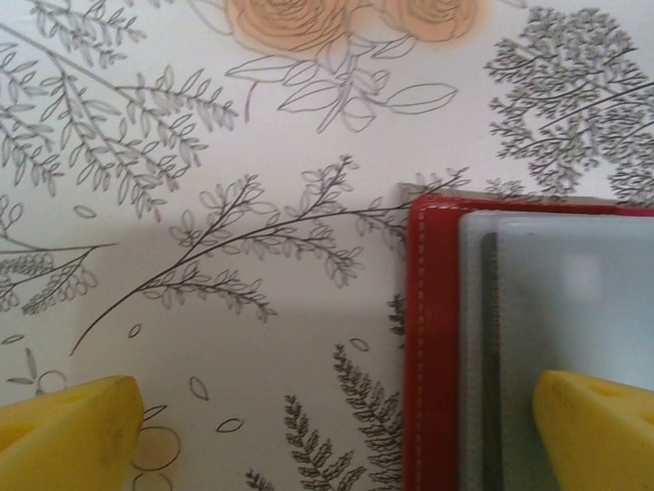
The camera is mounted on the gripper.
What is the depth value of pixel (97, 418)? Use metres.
0.078
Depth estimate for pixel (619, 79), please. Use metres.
0.117
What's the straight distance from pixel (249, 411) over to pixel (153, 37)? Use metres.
0.104
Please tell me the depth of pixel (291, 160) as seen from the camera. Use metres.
0.108
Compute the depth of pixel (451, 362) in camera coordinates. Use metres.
0.100
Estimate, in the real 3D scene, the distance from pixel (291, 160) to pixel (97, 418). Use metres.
0.074
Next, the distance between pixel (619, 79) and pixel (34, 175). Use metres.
0.167
